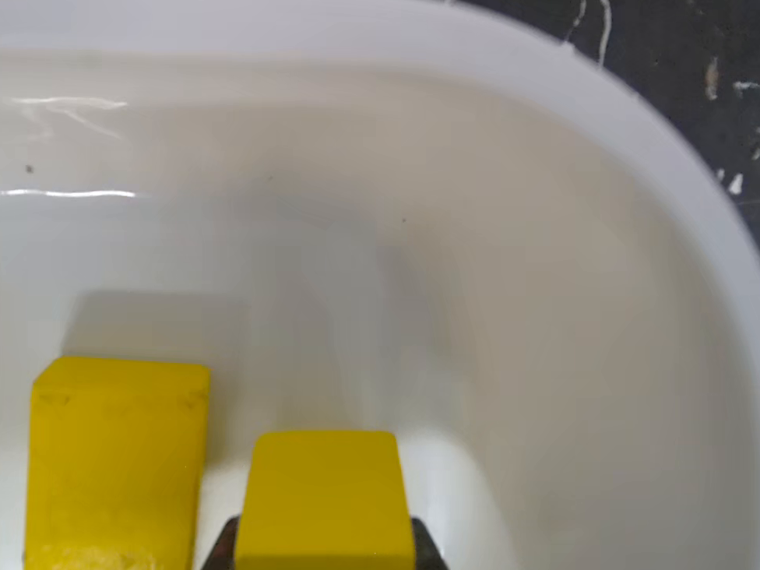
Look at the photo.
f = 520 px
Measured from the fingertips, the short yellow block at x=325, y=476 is 2 centimeters away.
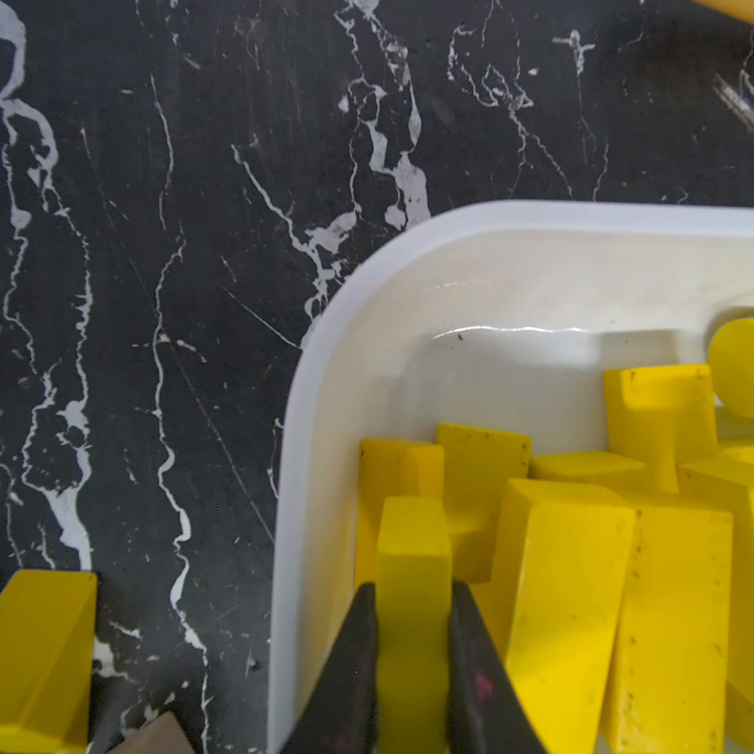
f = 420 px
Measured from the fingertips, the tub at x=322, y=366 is 5 centimeters away.
